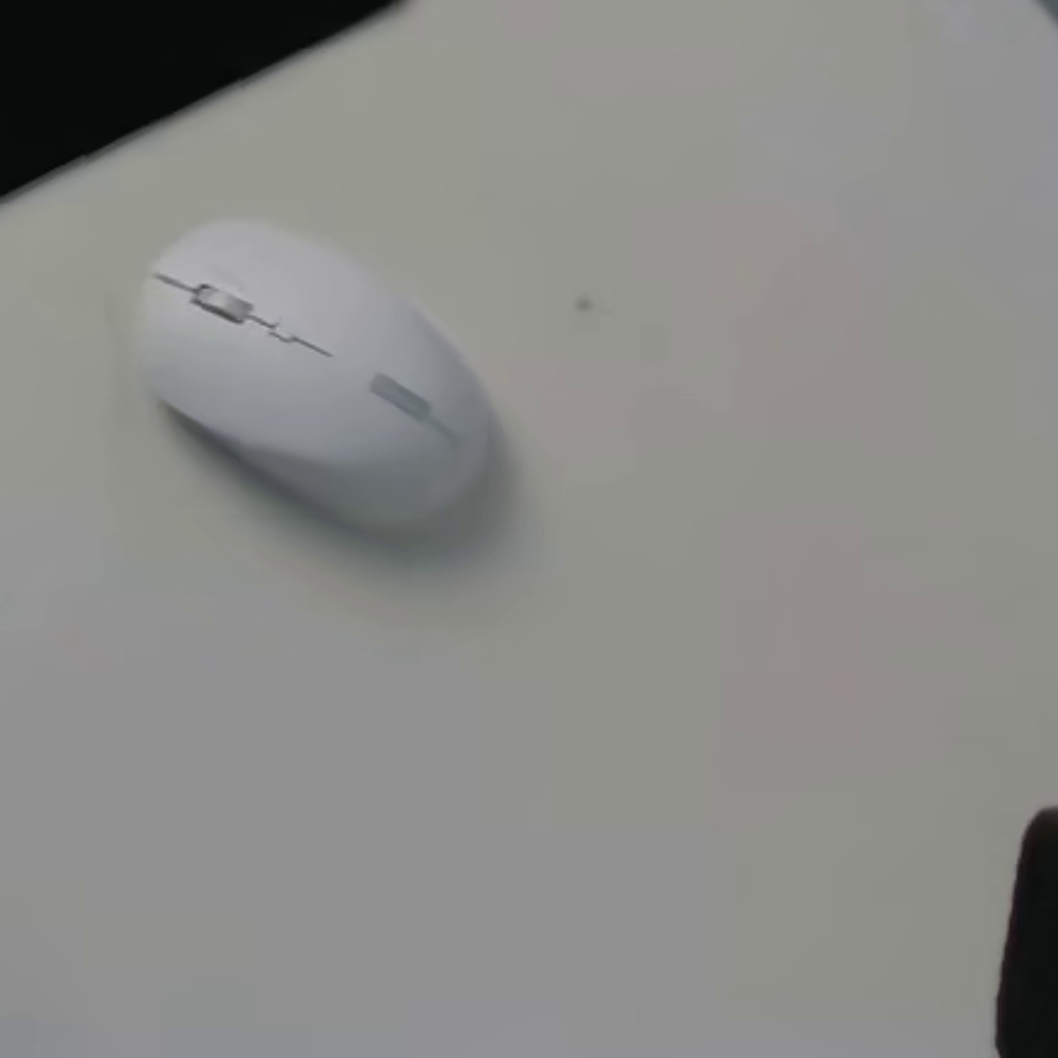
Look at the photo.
**Question:** Could a parallel gripper set to 0.05 m close around the mouse?
a: Yes
b: No
**Answer:** b

**Question:** What would a ruler say the mouse is, lengthwise?
a: 0.11 m
b: 0.21 m
c: 0.06 m
**Answer:** a

**Question:** How far off is the mouse from whoever took this picture?
a: 0.40 m
b: 1.89 m
c: 0.87 m
**Answer:** a

